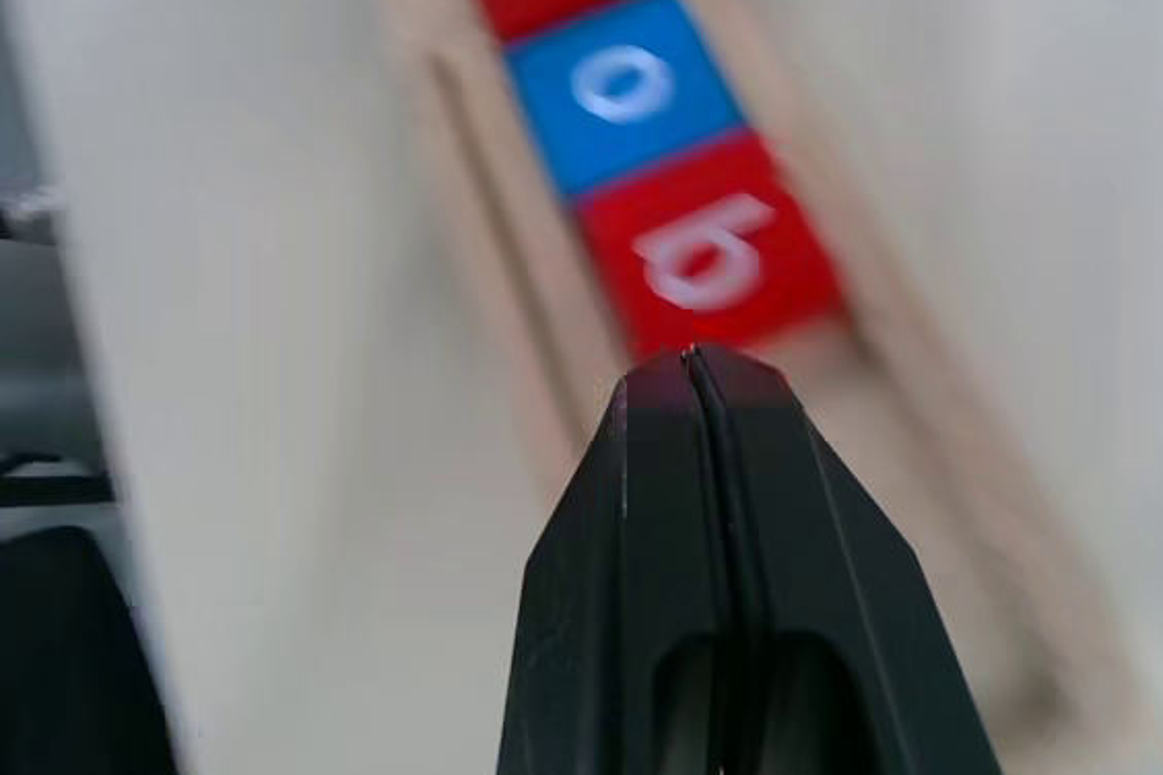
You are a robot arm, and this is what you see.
will need to grip the blue tile at column 621, row 87, how wide is it About 3.1 cm.
Tell me the distance from the viewpoint to the blue tile at column 621, row 87. The depth is 13.5 cm.
